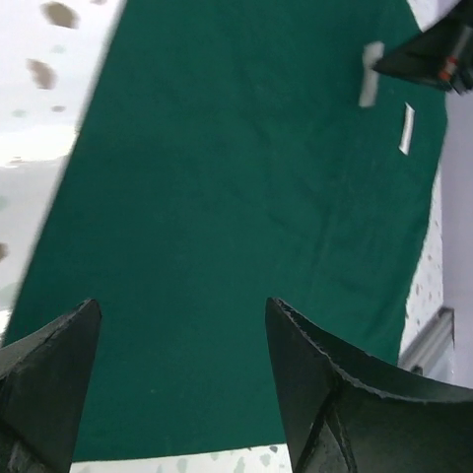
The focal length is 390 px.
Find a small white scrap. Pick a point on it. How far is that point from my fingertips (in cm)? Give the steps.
Where the fingertips would meet: at (183, 303), depth ≈ 14.8 cm
Small white scrap: at (373, 49), depth ≈ 47.1 cm
Ahead = object depth - fingertip depth = 47.1 - 14.8 = 32.3 cm
Right of the fingertips ≈ 21.8 cm
Down from the fingertips ≈ -26.0 cm
Total distance = sqrt(ahead^2 + right^2 + down^2) = sqrt(32.3^2 + 21.8^2 + (-26.0)^2) = 46.8 cm
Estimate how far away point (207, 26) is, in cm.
30.1
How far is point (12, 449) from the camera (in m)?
0.077
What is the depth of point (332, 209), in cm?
44.9
